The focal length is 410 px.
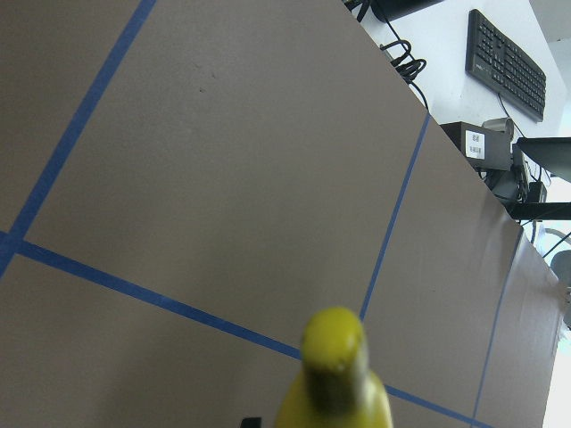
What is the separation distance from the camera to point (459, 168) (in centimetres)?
69.6

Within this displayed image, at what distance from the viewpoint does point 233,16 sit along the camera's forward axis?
401mm

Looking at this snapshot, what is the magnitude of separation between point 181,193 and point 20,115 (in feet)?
0.439

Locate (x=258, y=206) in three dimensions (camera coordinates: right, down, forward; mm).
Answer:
(-28, -10, 428)

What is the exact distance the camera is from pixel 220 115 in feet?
1.297

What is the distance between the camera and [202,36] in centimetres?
38.0

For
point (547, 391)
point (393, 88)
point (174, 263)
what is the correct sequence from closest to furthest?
point (174, 263) → point (393, 88) → point (547, 391)

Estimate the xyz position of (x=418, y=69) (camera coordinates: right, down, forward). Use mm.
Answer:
(214, -236, 665)

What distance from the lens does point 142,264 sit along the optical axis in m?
0.350

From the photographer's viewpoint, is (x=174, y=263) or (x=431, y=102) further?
(x=431, y=102)

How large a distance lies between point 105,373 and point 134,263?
9.0 centimetres

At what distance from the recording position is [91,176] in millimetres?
323

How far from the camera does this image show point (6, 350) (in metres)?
0.289

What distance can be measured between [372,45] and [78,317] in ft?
1.514

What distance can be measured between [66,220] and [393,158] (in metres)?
0.420

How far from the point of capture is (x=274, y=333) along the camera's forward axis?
17.56 inches

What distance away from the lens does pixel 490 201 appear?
77.7 centimetres

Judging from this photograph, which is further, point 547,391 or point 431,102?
point 547,391

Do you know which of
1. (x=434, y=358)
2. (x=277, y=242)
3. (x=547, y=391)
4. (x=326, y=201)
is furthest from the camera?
(x=547, y=391)

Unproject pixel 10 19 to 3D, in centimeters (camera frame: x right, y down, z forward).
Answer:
(-19.1, -13.6, 28.5)

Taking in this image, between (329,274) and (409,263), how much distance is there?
0.168 m

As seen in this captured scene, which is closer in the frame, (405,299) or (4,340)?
(4,340)

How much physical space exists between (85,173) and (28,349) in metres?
0.134
